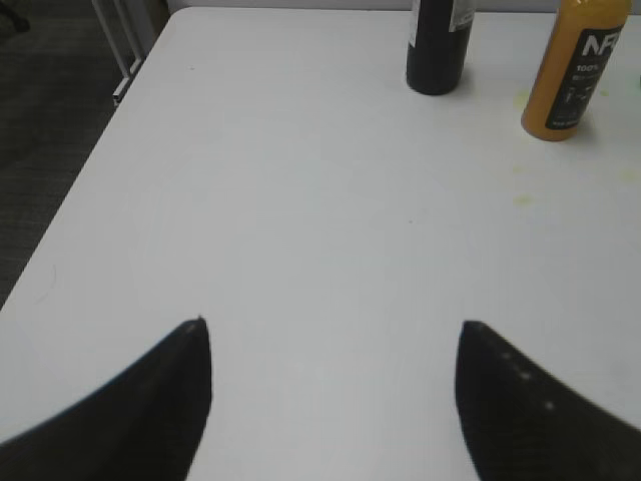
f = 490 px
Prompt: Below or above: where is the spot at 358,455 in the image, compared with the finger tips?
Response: below

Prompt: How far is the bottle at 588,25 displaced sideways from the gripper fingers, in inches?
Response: 8 inches to the right

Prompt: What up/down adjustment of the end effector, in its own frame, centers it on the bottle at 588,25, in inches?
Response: 3 inches up

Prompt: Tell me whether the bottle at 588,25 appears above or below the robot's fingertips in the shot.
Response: above

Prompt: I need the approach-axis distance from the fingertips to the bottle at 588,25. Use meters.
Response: 0.32 meters

